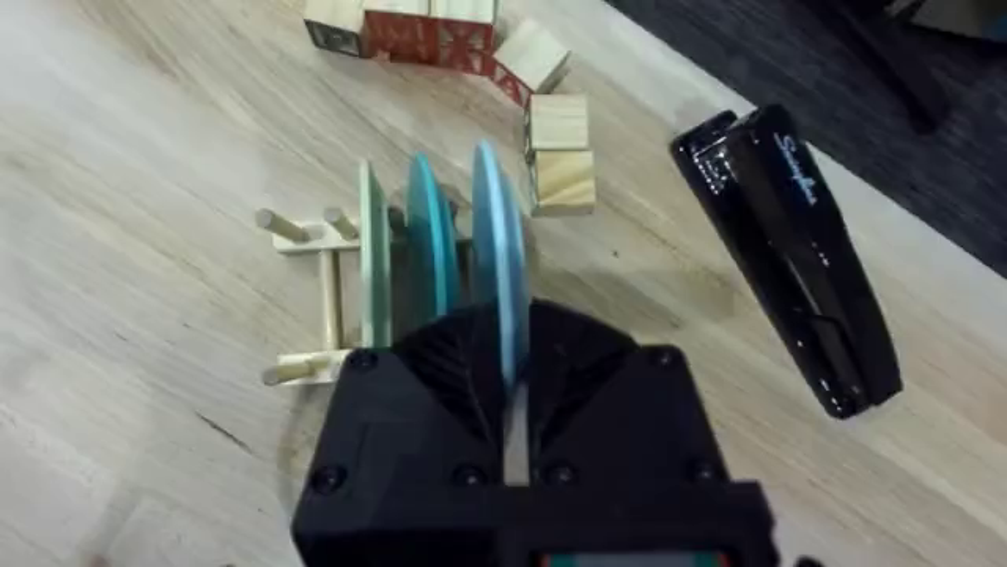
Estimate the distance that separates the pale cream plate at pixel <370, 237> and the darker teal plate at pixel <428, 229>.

2.2 centimeters

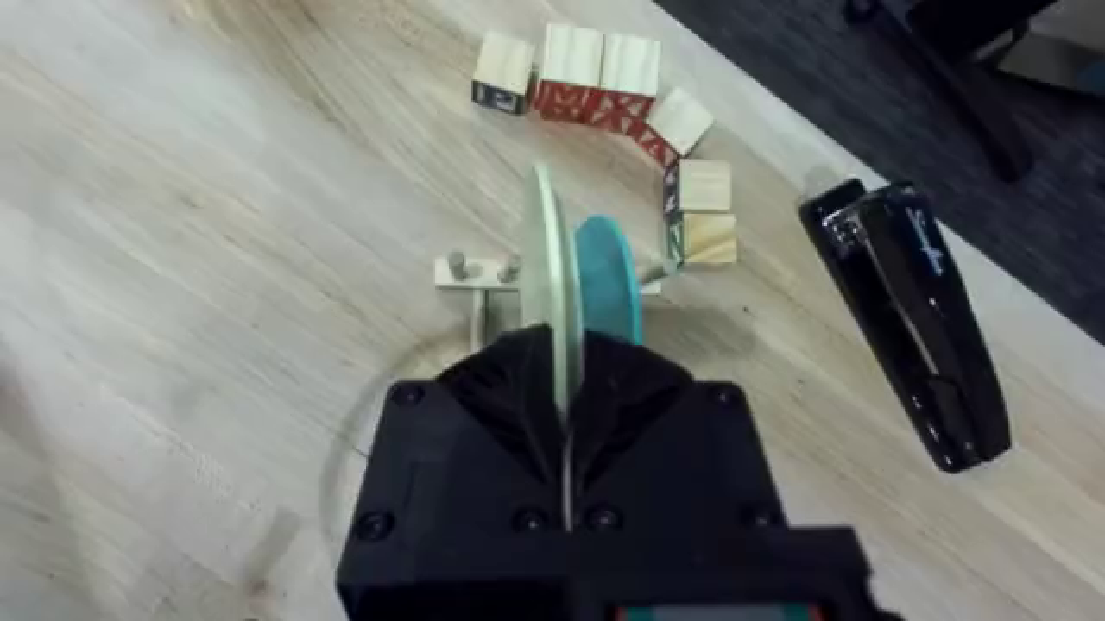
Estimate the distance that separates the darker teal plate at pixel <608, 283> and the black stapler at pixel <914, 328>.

19.7 centimeters

